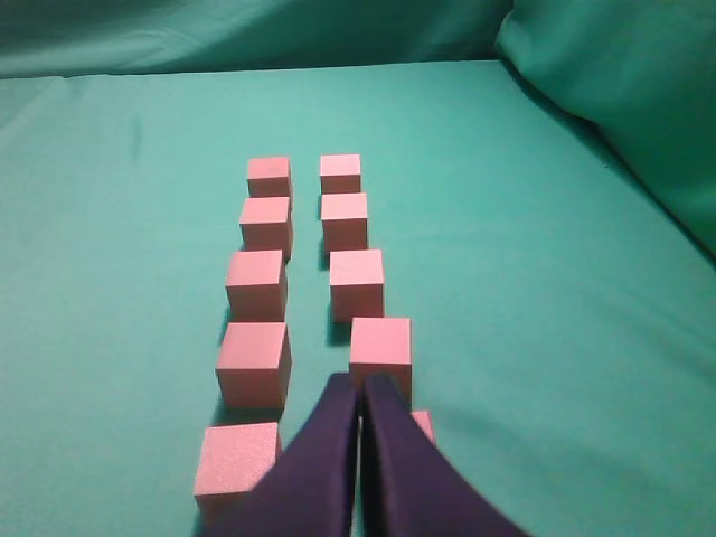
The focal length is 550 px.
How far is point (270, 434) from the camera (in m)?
0.215
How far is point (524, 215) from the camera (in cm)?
37.6
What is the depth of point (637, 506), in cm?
22.0
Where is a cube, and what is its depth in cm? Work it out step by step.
Position in the image: (356, 276)
Edge pixels: (330, 286), (383, 284)
Apparent span = sqrt((383 - 330)^2 + (286 - 284)^2) = 53 px
Physical span ≈ 2.7 cm
Depth = focal length * physical span / apparent span = 550 * 2.7 / 53 = 28.0 cm
